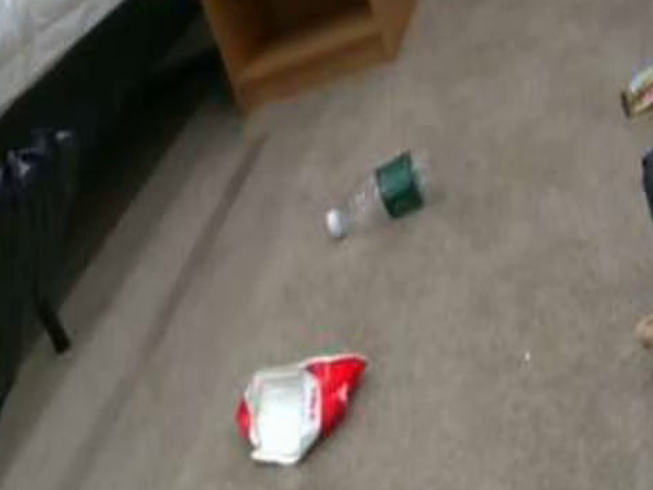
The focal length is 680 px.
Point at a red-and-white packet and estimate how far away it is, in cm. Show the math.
Location: (295, 404)
Opposite edges: (238, 427), (349, 400)
Size in the image = √((349 − 238)² + (427 − 400)²) = 114 px
True size ≈ 14.1 cm
Depth = focal length × true size ÷ size in the image = 680 × 14.1 ÷ 114 = 84.1 cm
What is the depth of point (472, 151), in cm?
108.2
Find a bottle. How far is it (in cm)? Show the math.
Location: (397, 188)
Opposite edges: (327, 227), (428, 171)
Size in the image = √((428 − 327)² + (227 − 171)²) = 115 px
True size ≈ 16.9 cm
Depth = focal length × true size ÷ size in the image = 680 × 16.9 ÷ 115 = 99.9 cm
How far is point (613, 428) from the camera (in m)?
0.625
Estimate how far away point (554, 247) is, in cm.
83.7
